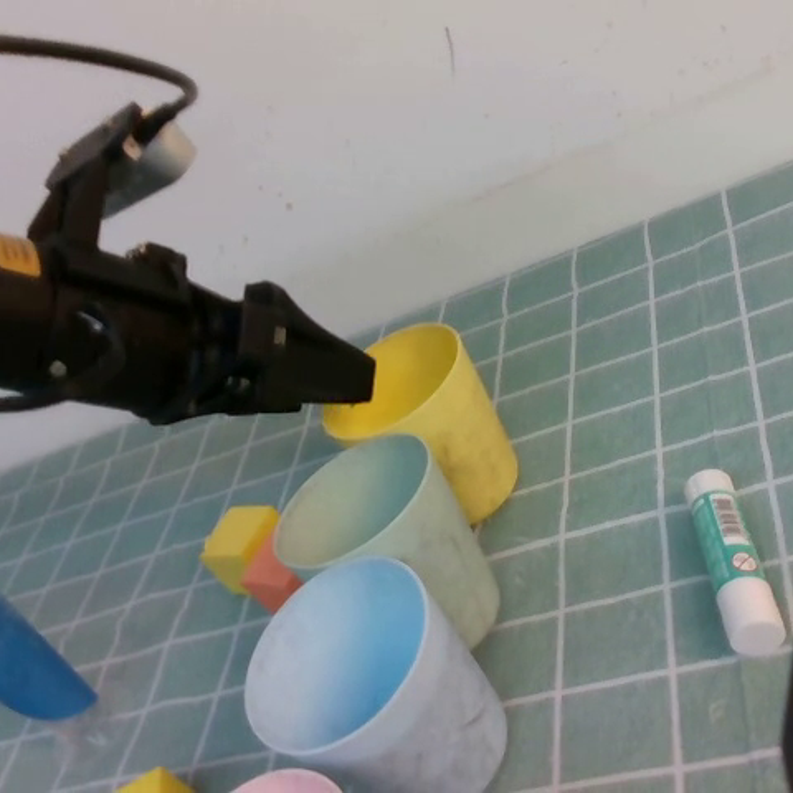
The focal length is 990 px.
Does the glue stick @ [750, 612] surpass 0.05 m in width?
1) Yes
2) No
2)
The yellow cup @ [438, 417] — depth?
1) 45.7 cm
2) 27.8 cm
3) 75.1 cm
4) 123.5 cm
1)
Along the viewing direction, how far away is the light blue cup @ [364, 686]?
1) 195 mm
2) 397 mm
2)
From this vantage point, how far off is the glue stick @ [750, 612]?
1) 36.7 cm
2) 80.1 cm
1)
